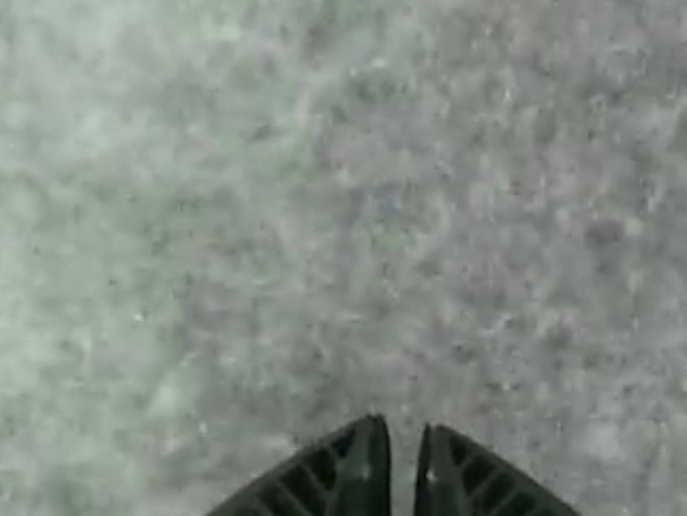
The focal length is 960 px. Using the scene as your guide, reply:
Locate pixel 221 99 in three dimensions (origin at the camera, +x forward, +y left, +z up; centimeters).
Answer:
(13.4, 1.6, 2.1)

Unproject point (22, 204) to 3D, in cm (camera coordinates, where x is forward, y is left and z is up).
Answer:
(13.2, 4.1, 0.7)

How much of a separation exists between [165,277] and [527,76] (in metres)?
0.06

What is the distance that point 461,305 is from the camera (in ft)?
0.44

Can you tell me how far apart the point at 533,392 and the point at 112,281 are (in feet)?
0.19

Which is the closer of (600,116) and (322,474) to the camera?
(322,474)

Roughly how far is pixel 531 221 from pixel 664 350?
0.03 metres

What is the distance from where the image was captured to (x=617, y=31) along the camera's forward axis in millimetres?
139

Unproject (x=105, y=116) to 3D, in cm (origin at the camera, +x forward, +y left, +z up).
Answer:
(13.3, 3.1, 1.8)

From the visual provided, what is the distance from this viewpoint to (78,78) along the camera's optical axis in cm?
13.4

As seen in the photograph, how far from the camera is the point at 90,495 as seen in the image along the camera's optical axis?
12.8cm

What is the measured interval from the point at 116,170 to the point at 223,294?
0.02m

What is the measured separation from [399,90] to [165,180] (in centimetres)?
3.4

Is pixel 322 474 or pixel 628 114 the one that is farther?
pixel 628 114

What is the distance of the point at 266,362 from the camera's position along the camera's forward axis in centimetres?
13.1

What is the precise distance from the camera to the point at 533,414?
5.19 inches

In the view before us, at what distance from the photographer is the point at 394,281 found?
13.3cm

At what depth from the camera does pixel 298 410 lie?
0.427 ft

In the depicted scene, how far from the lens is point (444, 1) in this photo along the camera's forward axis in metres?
0.14

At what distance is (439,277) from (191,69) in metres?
0.04
